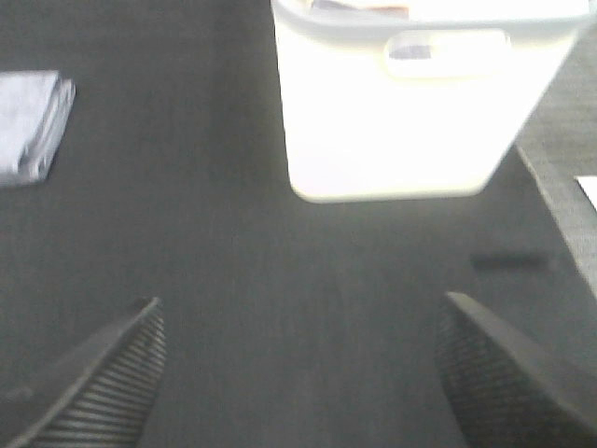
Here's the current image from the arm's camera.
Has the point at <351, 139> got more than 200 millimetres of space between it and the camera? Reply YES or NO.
YES
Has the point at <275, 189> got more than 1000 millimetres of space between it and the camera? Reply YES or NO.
NO
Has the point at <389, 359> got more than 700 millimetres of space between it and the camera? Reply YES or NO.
NO
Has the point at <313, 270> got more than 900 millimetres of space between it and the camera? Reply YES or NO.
NO
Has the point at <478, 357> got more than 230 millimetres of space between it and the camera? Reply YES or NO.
NO
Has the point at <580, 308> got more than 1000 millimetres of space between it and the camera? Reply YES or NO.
NO
